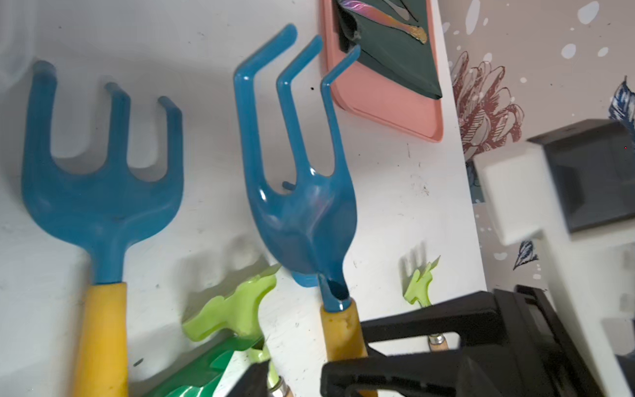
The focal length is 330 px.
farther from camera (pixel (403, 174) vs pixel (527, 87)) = pixel (527, 87)
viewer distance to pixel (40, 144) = 17.8 centimetres
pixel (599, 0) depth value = 48.6 centimetres
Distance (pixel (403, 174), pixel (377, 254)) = 12.0 centimetres
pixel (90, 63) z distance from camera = 20.9 centimetres
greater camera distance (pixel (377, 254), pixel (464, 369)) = pixel (377, 254)
